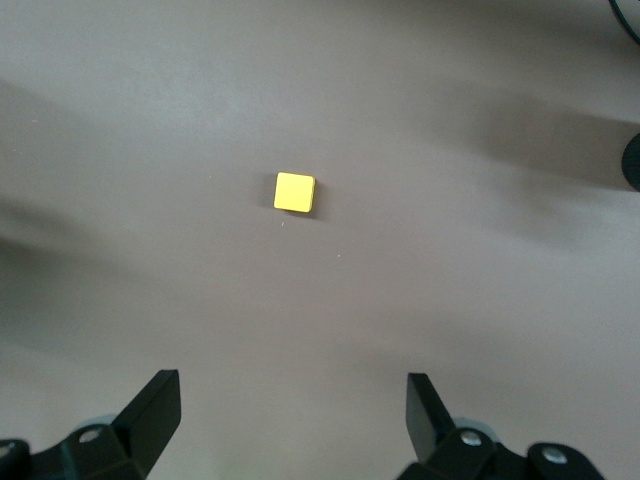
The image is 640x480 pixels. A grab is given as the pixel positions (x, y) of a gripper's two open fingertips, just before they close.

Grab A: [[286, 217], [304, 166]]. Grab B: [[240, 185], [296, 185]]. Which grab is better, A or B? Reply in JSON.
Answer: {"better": "A", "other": "finger_hits_object"}

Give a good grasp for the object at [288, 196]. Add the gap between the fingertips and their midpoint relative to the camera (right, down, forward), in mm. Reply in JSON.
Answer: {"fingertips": [[272, 189], [320, 195]], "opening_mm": 70, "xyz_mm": [-38, -71, 563]}

